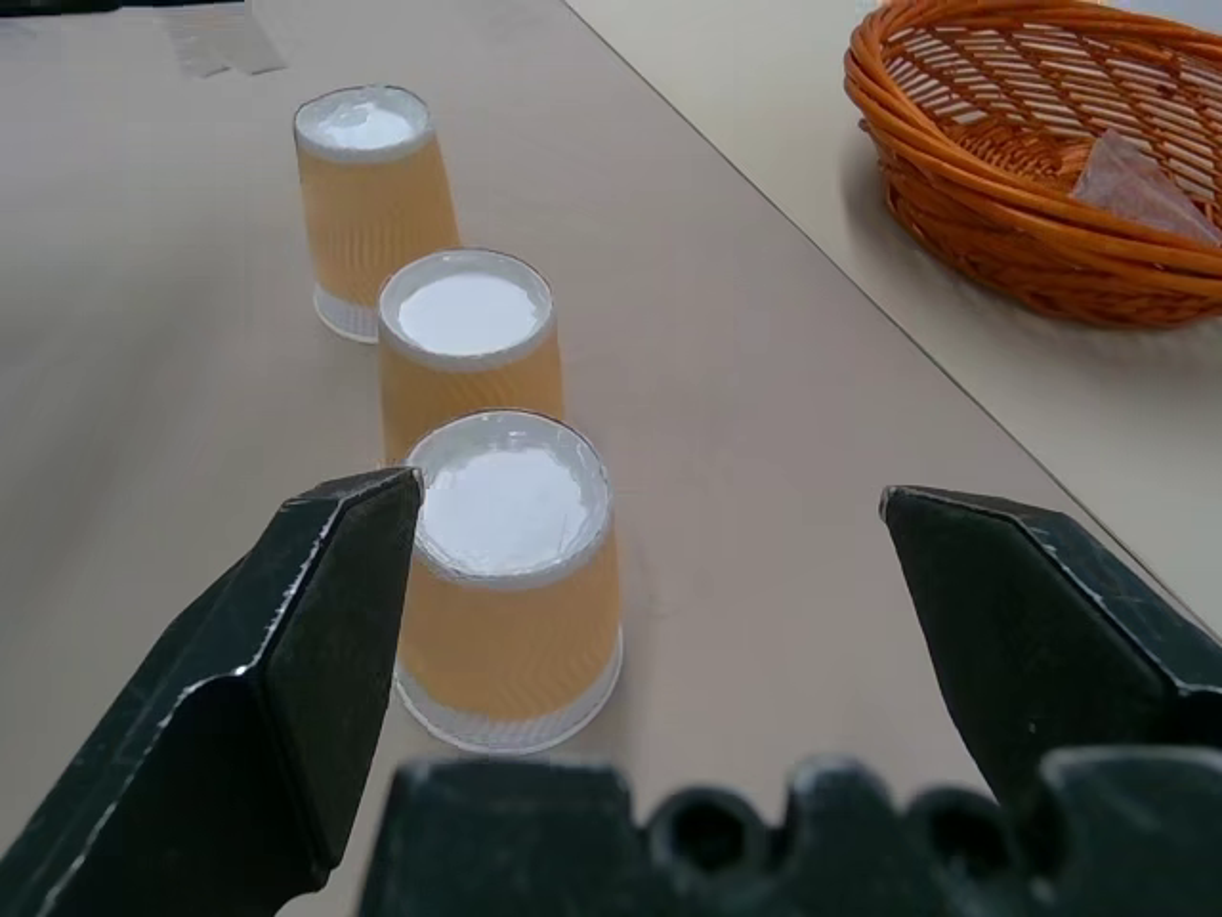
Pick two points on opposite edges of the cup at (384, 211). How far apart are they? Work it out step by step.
Actual span ≈ 6.0 cm
Endpoints: (307, 221), (451, 203)
Span in pixels = √((451 − 307)² + (221 − 203)²) = 145 px
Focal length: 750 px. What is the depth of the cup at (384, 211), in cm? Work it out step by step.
Distance from the camera = focal length × actual span ÷ span in pixels = 750 × 6.0 ÷ 145 = 31.0 cm
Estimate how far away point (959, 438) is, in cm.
32.1
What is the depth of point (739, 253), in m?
0.403
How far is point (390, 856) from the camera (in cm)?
4.4
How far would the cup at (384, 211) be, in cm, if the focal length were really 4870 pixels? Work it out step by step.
Distance from the camera = focal length × actual span ÷ span in pixels = 4870 × 6.0 ÷ 145 = 201.5 cm
